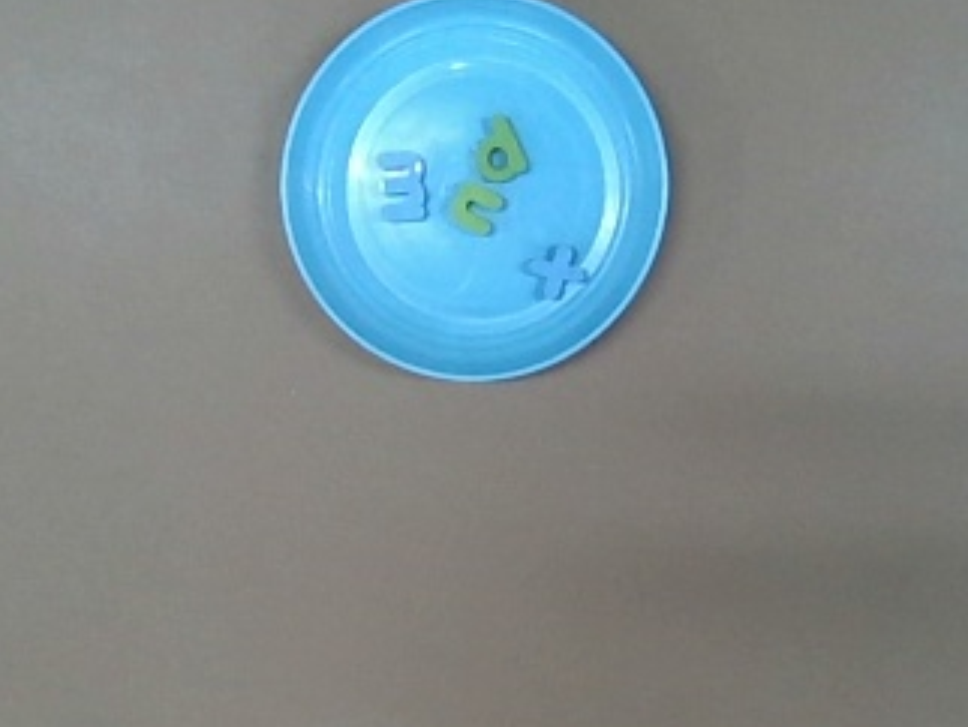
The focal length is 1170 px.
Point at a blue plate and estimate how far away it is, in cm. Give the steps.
Pixel: (476, 181)
Opposite edges: (281, 186), (665, 186)
Apparent size = 665 - 281 = 384 px
Physical size ≈ 19.9 cm
Distance = focal length × physical size / apparent size = 1170 × 19.9 / 384 = 60.6 cm
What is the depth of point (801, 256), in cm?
62.3
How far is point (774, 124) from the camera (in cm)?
61.3
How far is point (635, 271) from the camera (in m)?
0.607
